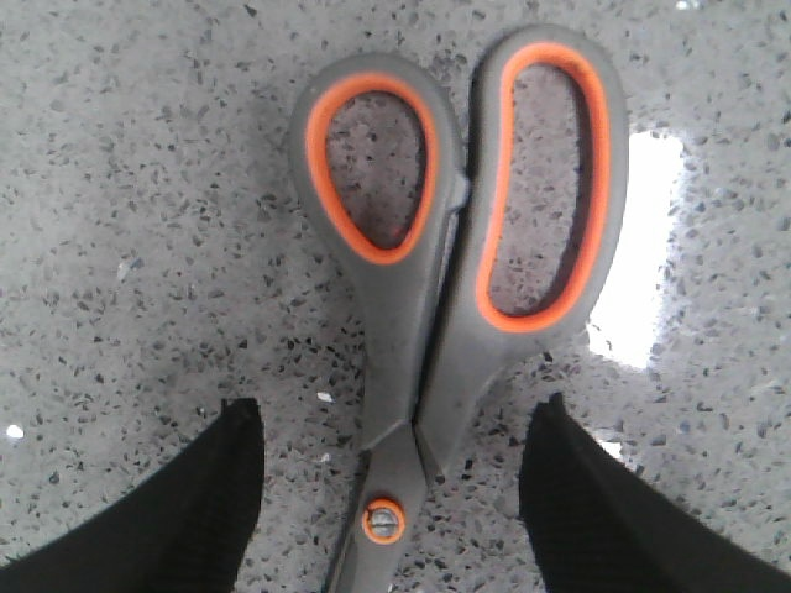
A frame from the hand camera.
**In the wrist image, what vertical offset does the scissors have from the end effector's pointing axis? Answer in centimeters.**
0.6 centimeters up

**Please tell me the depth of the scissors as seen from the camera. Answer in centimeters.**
14.4 centimeters

